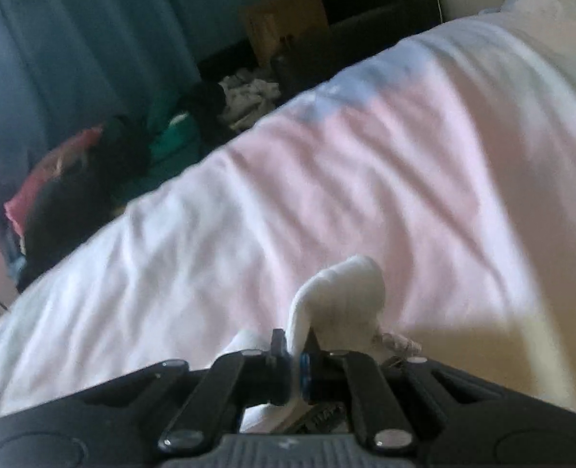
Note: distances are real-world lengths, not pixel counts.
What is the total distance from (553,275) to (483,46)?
14.81 inches

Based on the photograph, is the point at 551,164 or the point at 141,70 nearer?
the point at 551,164

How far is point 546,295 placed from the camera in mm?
139

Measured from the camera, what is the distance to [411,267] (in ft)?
0.625

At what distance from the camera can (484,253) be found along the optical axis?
0.173 meters

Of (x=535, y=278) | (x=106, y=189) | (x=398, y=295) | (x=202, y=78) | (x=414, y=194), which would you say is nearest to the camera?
(x=535, y=278)

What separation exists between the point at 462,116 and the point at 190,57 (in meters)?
1.288

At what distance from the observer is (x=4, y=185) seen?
1.055 meters

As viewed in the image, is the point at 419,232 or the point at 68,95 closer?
the point at 419,232

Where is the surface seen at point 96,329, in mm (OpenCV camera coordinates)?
(-152, 73, 247)

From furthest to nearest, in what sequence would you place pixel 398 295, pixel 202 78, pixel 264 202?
1. pixel 202 78
2. pixel 264 202
3. pixel 398 295

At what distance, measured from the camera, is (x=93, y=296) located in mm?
275

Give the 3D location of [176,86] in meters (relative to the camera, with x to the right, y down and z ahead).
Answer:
(-0.442, -0.589, 1.298)

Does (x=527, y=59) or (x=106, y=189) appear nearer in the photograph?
(x=527, y=59)

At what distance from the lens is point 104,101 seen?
117.6 centimetres

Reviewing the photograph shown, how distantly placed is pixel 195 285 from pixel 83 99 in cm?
126.1

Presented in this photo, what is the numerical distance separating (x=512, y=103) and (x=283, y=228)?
0.242 meters

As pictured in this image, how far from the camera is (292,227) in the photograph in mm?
248

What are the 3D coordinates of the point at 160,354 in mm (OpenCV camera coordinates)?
(-82, 75, 210)

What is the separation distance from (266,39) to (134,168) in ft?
2.439

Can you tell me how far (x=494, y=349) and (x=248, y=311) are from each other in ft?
0.453

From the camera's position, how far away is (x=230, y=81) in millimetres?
1314

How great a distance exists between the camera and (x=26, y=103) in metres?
1.012
